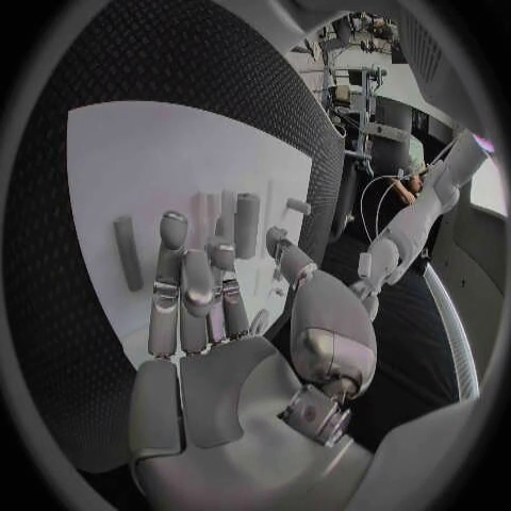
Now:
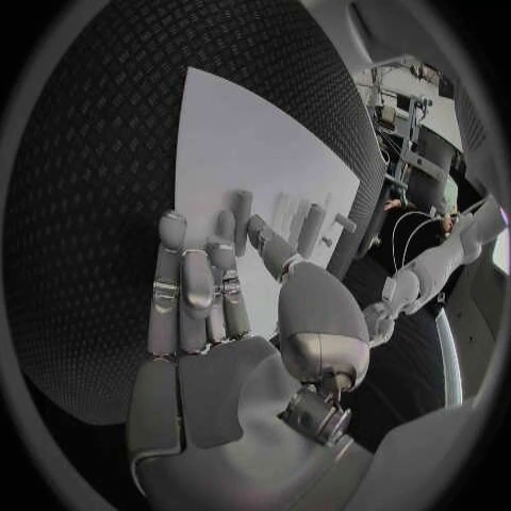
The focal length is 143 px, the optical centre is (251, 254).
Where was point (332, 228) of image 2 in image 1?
[286, 216]
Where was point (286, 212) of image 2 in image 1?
[214, 212]
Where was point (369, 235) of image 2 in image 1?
[342, 215]
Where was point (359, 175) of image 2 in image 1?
[311, 154]
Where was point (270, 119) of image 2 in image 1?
[168, 119]
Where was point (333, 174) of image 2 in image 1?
[272, 156]
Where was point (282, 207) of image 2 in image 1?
[207, 207]
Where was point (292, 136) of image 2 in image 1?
[200, 128]
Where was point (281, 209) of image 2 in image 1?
[206, 210]
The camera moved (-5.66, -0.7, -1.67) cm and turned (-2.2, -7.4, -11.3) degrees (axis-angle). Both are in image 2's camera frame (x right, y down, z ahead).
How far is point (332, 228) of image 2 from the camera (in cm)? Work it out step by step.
In image 1: (286, 216)
Lens distortion: too large to triangulate
Depth ≈ 28.1 cm
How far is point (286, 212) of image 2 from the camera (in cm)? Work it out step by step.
In image 1: (214, 212)
Lens distortion: too large to triangulate
Depth ≈ 17.2 cm
